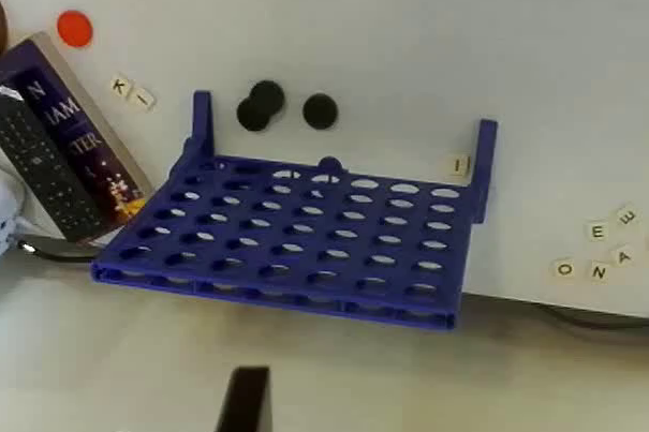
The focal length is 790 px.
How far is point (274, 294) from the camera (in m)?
0.56
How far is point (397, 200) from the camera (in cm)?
69.2
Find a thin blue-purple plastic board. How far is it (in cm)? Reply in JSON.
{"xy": [316, 238], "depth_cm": 60.7}
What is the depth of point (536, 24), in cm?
64.7
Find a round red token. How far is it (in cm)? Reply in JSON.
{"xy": [73, 24], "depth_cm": 72.6}
